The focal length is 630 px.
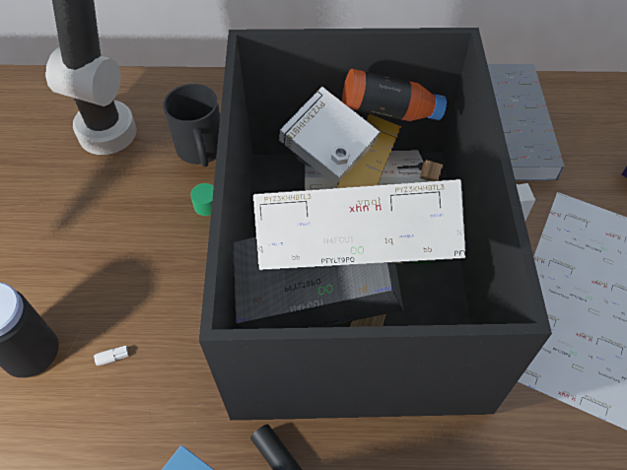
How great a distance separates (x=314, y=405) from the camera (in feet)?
2.23

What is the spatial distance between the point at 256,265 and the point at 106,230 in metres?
0.30

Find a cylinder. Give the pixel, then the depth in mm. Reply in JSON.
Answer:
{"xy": [202, 198], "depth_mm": 857}

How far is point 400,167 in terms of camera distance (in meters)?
0.80

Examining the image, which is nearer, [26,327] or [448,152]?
[26,327]

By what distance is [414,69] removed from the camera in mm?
796

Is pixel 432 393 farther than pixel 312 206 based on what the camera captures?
Yes

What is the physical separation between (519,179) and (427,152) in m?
0.14

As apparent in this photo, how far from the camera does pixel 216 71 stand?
1.03 m

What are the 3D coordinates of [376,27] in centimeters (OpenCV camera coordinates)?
(12.7, -42.1, 127.3)

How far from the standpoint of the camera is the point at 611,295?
80.0cm

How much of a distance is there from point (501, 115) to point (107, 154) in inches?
22.92

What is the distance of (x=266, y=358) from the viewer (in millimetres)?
570

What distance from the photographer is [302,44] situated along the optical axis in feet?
2.50

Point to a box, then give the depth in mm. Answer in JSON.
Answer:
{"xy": [327, 133], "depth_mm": 740}

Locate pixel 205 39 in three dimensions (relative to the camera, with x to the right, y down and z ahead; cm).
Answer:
(-22.3, -40.4, 131.2)

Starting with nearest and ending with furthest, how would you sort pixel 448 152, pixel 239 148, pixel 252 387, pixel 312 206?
pixel 312 206 → pixel 252 387 → pixel 239 148 → pixel 448 152

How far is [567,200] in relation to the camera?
2.897 feet

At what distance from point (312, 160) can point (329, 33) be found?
15.3 centimetres
